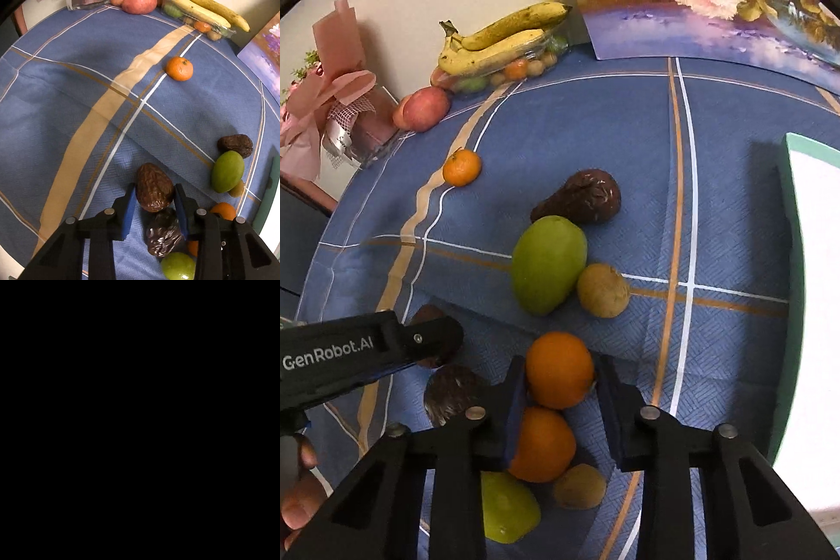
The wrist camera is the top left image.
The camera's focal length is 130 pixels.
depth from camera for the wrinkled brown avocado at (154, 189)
10.2 cm

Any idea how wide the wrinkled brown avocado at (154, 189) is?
3.2 cm

